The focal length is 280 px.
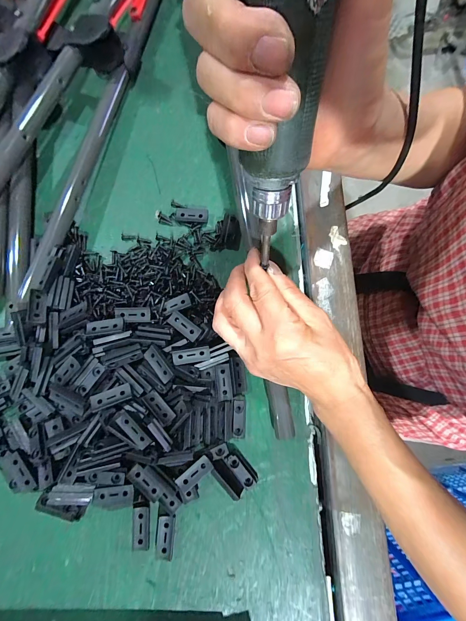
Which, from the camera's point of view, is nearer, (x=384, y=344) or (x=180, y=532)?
(x=180, y=532)

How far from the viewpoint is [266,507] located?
0.845 ft

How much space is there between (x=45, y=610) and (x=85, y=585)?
38 millimetres

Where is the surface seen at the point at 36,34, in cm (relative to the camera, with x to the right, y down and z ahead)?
(-22.2, -31.2, 31.4)

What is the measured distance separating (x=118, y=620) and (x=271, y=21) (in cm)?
41.6

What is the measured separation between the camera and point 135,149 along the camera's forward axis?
33.1cm

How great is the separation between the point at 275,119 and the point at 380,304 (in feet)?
1.037

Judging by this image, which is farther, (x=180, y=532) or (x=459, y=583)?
(x=180, y=532)

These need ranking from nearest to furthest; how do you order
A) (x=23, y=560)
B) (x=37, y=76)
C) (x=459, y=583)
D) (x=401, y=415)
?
(x=459, y=583) → (x=23, y=560) → (x=37, y=76) → (x=401, y=415)

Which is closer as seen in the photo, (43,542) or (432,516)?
(432,516)

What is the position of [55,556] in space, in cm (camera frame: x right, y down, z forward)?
(-16.0, 22.1, 24.9)

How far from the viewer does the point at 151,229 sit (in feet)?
1.010

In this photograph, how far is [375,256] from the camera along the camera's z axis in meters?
0.416

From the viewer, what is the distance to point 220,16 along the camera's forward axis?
10.5 centimetres

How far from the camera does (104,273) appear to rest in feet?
0.945

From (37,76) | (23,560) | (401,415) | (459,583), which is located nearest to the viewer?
(459,583)

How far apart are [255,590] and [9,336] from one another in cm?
33.0

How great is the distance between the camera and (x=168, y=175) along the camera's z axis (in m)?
0.321

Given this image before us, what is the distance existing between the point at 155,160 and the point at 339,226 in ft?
0.738

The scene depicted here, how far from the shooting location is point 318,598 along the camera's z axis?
0.243 metres

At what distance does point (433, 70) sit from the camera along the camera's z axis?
1.403m

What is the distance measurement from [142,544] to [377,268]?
0.423 m

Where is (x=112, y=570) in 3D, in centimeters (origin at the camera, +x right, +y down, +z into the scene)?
(-10.9, 23.4, 24.9)
